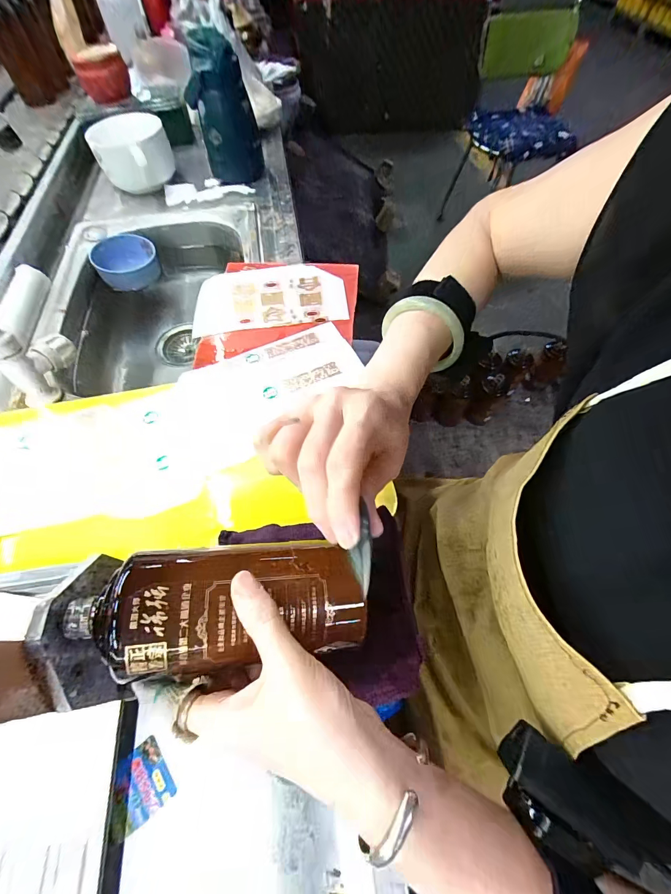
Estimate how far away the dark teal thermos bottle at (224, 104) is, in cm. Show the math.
Edge pixels: (196, 24), (243, 185)
True size ≈ 32.7 cm
Apparent size = √((243 − 196)² + (185 − 24)²) = 168 px
Focal length ≈ 350 px
Depth = focal length × true size / apparent size = 350 × 32.7 / 168 = 68.1 cm
